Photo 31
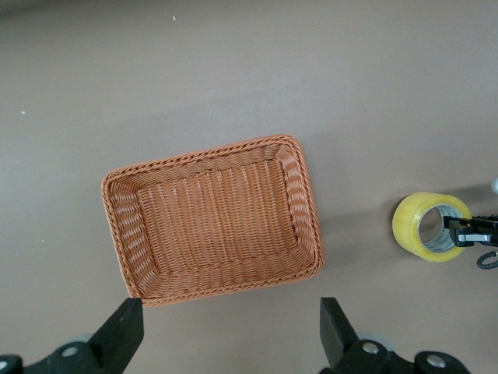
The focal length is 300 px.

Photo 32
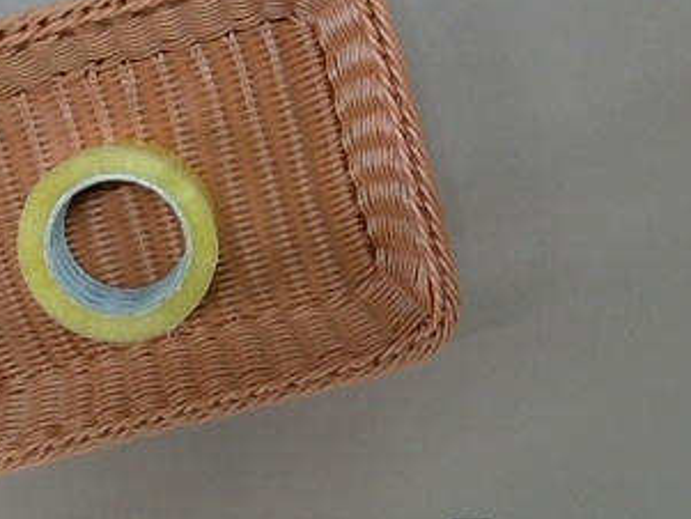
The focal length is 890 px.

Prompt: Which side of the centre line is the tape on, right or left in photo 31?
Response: right

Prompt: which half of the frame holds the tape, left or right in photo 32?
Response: left

